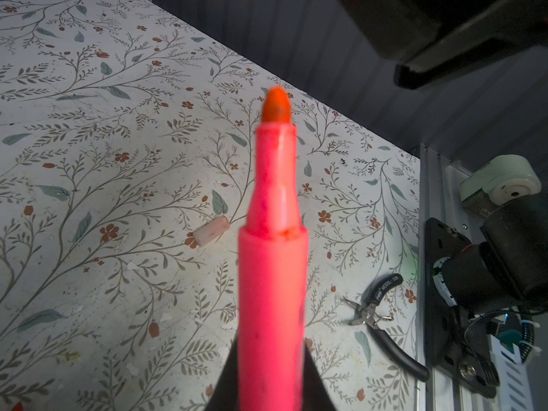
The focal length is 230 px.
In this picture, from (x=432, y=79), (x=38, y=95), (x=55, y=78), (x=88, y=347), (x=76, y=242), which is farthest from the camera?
(x=55, y=78)

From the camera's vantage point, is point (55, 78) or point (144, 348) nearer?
point (144, 348)

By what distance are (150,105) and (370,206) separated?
33.8 centimetres

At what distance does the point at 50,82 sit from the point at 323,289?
406 millimetres

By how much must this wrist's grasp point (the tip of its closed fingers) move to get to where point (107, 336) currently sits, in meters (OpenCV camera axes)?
(-0.122, 0.041, 0.075)

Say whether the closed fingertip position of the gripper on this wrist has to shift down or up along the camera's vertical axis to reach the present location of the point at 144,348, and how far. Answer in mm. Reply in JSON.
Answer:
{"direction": "down", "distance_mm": 51}

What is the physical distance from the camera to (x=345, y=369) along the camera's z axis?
8.26 inches

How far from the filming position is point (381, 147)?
43.8cm

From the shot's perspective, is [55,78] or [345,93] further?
[345,93]

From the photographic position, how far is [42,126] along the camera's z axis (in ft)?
0.807

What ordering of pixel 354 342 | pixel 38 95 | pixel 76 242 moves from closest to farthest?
pixel 76 242 < pixel 354 342 < pixel 38 95

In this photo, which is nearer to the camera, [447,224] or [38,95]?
[38,95]

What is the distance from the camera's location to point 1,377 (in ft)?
0.467

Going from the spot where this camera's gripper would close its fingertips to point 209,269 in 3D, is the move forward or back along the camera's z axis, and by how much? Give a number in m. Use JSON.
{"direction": "forward", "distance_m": 0.126}

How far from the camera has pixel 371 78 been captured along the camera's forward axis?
463 mm

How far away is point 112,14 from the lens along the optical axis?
0.408 meters

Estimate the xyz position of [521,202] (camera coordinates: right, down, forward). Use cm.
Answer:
(22.5, -0.3, 21.6)

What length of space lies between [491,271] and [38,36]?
63.1 centimetres

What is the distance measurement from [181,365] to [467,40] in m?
0.228

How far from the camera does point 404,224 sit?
0.341m

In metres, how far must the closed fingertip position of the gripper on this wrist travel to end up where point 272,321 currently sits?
0.052

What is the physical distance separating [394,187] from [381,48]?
34.6cm

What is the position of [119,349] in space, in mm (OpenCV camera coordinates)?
(-115, 100, 168)

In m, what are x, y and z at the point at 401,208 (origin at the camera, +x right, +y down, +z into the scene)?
(0.195, 0.005, 0.358)

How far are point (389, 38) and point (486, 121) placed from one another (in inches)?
20.03

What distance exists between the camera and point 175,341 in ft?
0.288

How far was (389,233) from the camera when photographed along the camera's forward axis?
1.058ft
